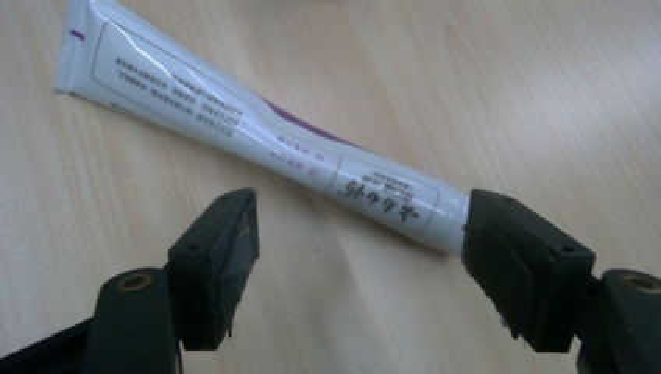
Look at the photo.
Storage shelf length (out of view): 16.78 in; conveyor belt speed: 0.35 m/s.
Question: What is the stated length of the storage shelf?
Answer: 16.78 in

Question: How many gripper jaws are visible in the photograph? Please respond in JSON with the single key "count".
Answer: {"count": 2}

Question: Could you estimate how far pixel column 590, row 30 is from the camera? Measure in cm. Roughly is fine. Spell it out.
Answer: Twenty-six centimetres.

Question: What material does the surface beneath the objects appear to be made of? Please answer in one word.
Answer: Wood

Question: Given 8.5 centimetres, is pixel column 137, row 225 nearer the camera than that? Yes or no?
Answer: No.

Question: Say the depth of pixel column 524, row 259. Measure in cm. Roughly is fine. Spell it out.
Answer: Seven centimetres.

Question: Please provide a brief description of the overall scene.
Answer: A white tube with purple accents and printed text lies diagonally on a light surface with a wood-grain pattern. The dark jaws of a gripper extend into view from the lower left and lower right, with the right jaw overlapping one end of the tube.

